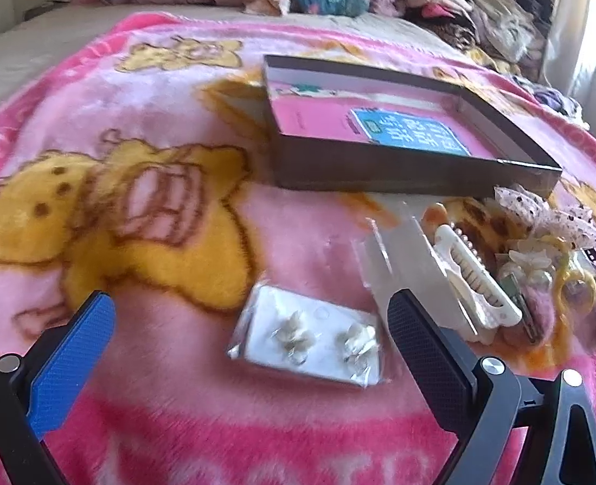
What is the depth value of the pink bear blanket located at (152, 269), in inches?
6.3 in.
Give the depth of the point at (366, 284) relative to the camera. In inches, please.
7.3 in.
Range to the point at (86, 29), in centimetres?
67.8 cm.
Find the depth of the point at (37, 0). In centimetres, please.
141.9 cm.
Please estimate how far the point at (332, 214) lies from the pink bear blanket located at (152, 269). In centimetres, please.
11.8 cm.
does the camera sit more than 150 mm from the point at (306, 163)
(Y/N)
Y.
